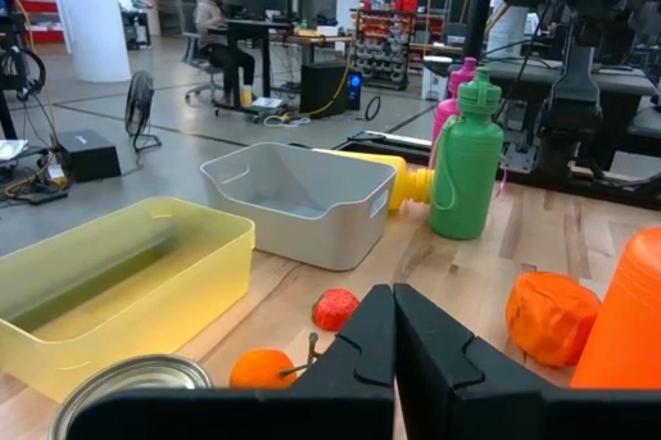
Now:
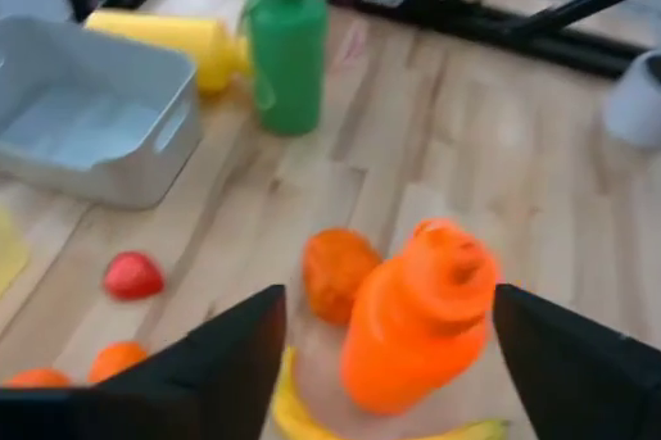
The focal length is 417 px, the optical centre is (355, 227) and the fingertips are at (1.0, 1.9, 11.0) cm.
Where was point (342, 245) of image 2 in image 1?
[555, 277]
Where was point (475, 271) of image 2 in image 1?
out of view
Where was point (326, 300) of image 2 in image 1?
[551, 322]
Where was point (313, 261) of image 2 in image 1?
[527, 292]
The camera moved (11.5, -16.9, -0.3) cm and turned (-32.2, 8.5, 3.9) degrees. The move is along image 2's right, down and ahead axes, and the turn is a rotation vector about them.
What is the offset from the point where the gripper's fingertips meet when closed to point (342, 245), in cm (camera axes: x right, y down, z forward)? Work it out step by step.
In image 1: (555, 277)
Lens distortion: small
Corrected for the turn = (555, 277) rotated by (32.2, -8.5, -3.9) degrees = (493, 20)
Shift in y = 20 - 245 = -225 px
Pixels from centre = 20 - 227 = -207 px
Depth = (focal length * move down - pixels from centre * move ahead) / shift = (417 * (-16.9) - (-207) * (-0.3)) / (-225) = (-7047.3 - 62.1) / (-225) = -7109.4 / (-225) = 31.6 cm
Right of the camera = (x - centre x) * depth / focal length = (342 - 355) * 31.6 / 417 = -1.0 cm
Down from the camera = (y - centre y) * depth / focal length = (245 - 227) * 31.6 / 417 = 1.4 cm
From the fingertips = (right, down, depth) - fingertips = (-1.0, 1.4, 31.6) - (1.0, 1.9, 11.0) = (-2.0, -0.5, 20.6) cm
Would closing now pinch that exact spot? no
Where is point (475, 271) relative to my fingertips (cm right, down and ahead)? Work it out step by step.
In image 1: out of view, so can't triangulate
Depth by eye: about 17.1 cm
Right of the camera = (x - centre x) * depth / focal length = (475 - 355) * 17.1 / 417 = 4.9 cm
Down from the camera = (y - centre y) * depth / focal length = (271 - 227) * 17.1 / 417 = 1.8 cm
From the fingertips = (right, down, depth) - fingertips = (4.9, 1.8, 17.1) - (1.0, 1.9, 11.0) = (3.9, -0.1, 6.1) cm
Would closing now pinch that exact spot? no
